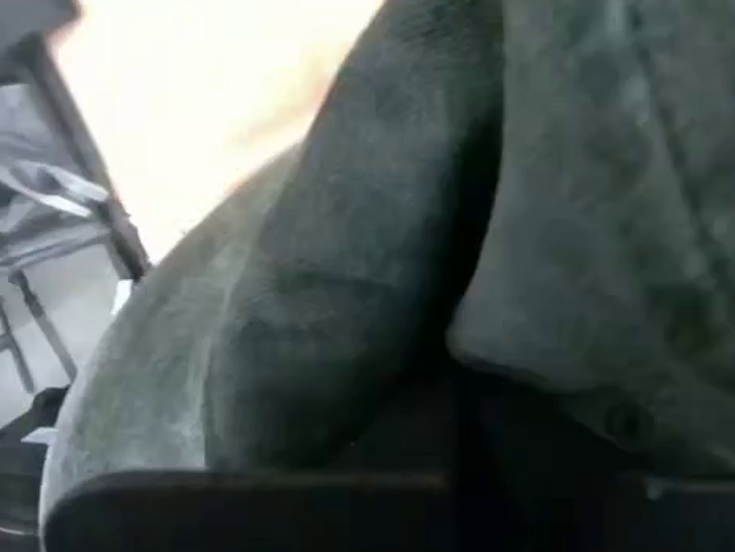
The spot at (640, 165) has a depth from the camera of 8.4 centimetres.
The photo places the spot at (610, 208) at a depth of 8.5 centimetres.
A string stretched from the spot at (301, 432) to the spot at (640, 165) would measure 7.4 centimetres.
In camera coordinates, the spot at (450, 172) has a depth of 8.5 centimetres.
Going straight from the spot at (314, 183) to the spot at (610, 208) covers 5.1 centimetres.
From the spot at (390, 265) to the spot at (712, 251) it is 5.7 centimetres.
